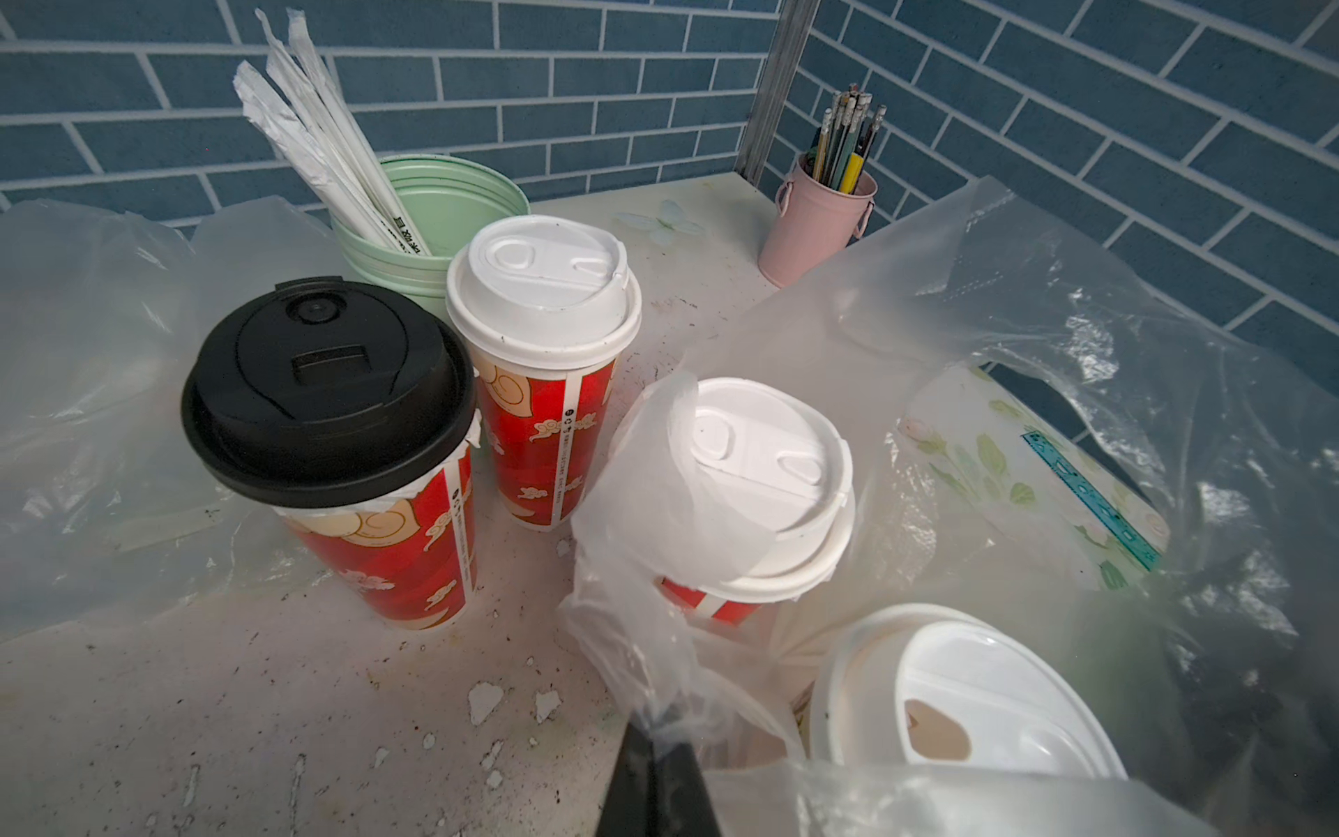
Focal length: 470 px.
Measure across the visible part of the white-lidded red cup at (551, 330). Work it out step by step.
Real size ≈ 13.1 cm
Edges: (519, 217), (590, 463)
Size in pixels = √((590 − 519)² + (463 − 217)²) = 256 px
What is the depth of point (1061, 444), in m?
0.522
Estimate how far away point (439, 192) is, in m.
0.288
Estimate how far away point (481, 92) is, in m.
0.495
